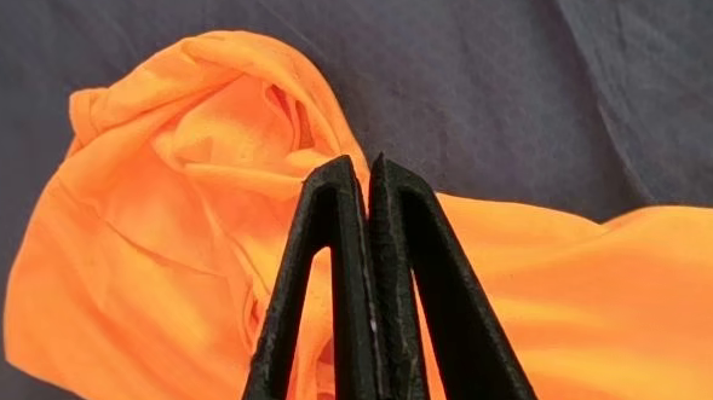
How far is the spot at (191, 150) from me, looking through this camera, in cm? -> Estimated at 36.6 cm.
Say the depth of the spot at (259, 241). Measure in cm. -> Depth: 33.5 cm.
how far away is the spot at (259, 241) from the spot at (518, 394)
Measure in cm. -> About 25.5 cm.
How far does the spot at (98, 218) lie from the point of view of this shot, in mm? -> Depth: 397 mm.
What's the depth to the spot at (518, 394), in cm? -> Around 8.7 cm.
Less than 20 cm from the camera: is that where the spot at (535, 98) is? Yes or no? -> No.
